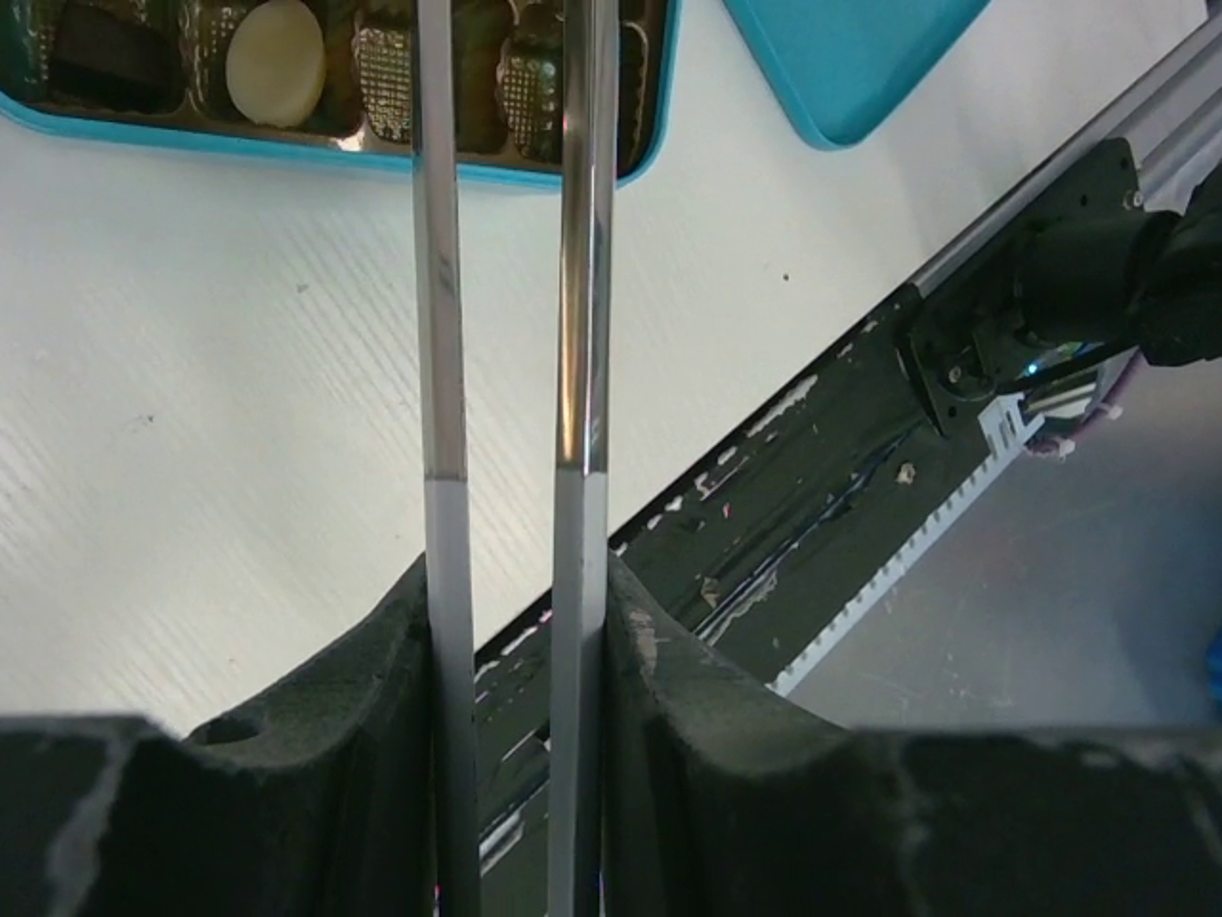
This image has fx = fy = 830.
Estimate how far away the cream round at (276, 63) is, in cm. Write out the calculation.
True size ≈ 2.7 cm
Edge pixels: (226, 63), (325, 63)
Size in the image = 325 − 226 = 99 px
Depth = focal length × true size / size in the image = 830 × 2.7 / 99 = 22.6 cm
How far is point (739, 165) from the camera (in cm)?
34.9
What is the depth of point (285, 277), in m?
0.272
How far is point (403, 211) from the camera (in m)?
0.287
